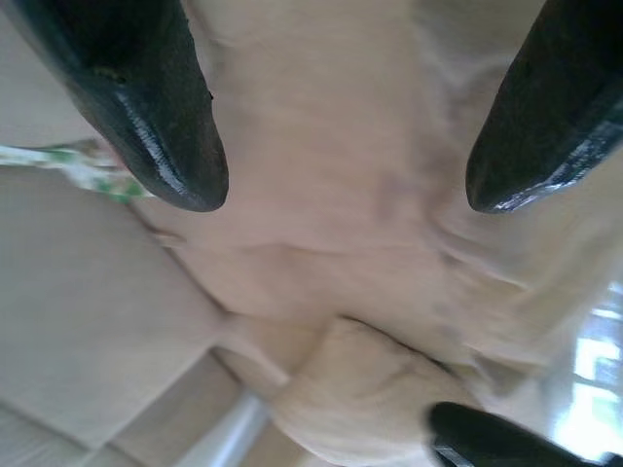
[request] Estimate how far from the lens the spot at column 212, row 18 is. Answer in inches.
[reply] Estimated at 14.2 in.
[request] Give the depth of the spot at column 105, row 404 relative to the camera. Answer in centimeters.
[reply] Close to 87.0 cm.
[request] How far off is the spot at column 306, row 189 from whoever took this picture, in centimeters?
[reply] Close to 48.0 cm.
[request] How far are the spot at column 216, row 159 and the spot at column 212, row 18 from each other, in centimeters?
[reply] I'd say 32.7 cm.
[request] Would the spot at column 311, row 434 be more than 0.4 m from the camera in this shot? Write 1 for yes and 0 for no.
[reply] 1
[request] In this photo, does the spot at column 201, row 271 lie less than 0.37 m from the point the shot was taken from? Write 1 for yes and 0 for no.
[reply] 0
